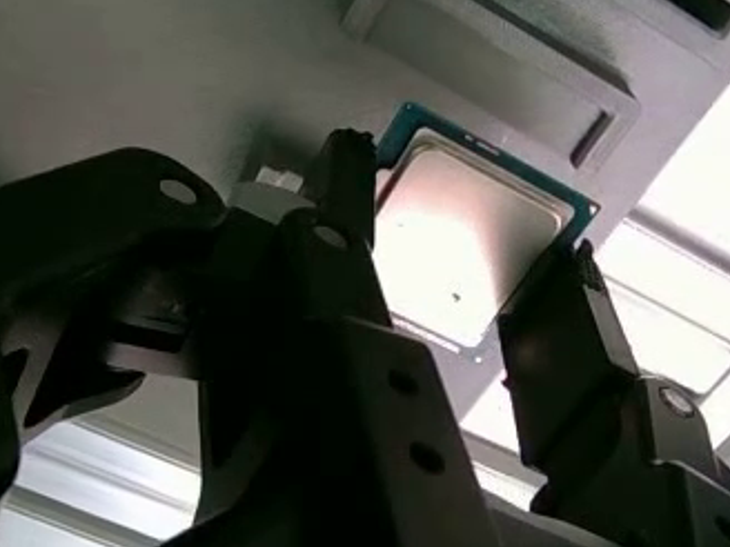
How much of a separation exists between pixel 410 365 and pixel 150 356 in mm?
38

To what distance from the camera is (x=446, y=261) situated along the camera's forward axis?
0.512 ft

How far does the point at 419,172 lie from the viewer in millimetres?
146

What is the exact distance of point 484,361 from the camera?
0.699ft

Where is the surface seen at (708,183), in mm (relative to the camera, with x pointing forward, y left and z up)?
(195, -77, 20)

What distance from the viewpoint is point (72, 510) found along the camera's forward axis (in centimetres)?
25.4

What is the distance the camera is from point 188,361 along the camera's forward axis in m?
0.114

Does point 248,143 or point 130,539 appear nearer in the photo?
point 248,143

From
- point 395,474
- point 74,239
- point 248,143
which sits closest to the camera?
point 395,474

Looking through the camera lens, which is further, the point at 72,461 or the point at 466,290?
the point at 72,461

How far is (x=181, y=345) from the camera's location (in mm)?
113

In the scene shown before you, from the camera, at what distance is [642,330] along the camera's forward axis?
21.6cm

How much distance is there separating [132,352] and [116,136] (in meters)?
0.087

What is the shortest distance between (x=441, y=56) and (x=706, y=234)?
0.265 feet

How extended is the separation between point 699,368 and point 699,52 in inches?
3.58

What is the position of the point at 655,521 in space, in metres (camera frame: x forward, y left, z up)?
(0.093, -0.031, -0.027)

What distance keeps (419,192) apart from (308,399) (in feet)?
0.213

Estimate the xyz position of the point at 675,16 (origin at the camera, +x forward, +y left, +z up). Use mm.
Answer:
(156, -55, 46)

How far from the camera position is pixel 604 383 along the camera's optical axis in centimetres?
12.8

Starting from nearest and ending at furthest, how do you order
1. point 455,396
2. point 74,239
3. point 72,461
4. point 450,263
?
1. point 74,239
2. point 450,263
3. point 455,396
4. point 72,461

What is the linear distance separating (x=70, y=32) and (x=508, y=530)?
0.451ft

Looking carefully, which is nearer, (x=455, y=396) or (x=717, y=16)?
(x=717, y=16)

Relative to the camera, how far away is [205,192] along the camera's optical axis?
0.118 metres
